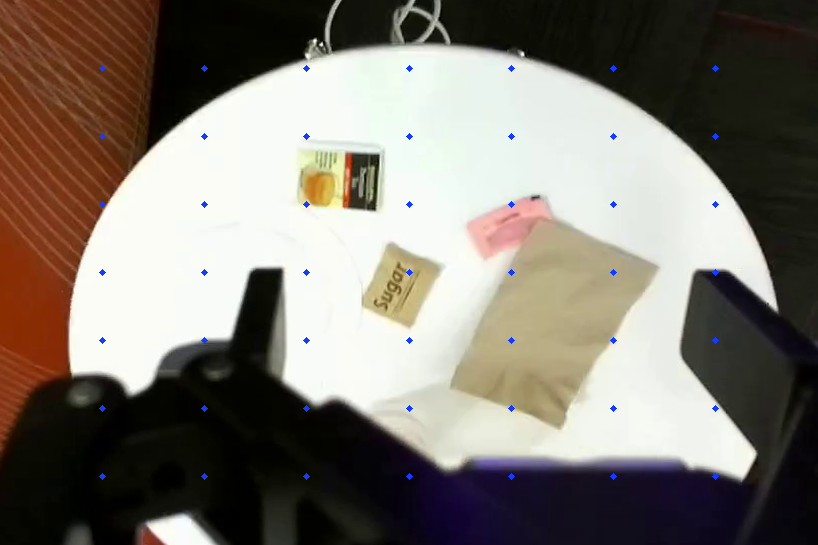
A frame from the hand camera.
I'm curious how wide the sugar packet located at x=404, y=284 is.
4.7cm
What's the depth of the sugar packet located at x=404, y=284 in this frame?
60.4cm
